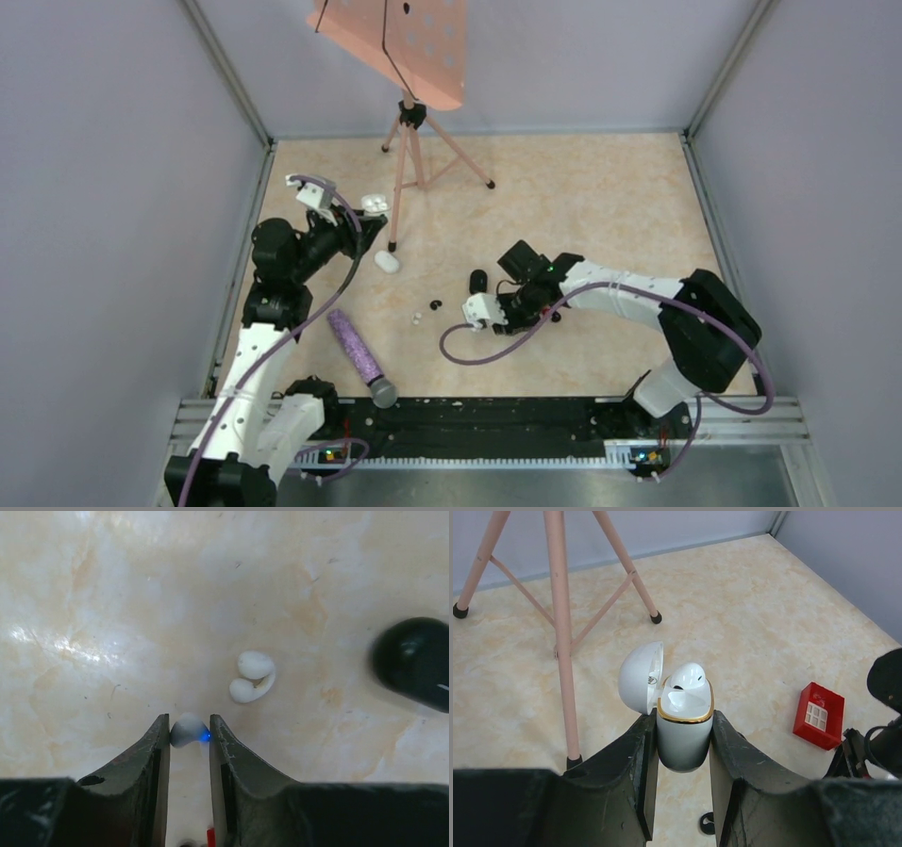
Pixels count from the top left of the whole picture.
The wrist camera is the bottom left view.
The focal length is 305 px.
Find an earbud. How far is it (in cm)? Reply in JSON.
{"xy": [183, 733], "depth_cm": 15.2}
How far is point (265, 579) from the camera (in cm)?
14.6
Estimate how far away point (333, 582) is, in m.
0.149
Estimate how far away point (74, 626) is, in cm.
15.0
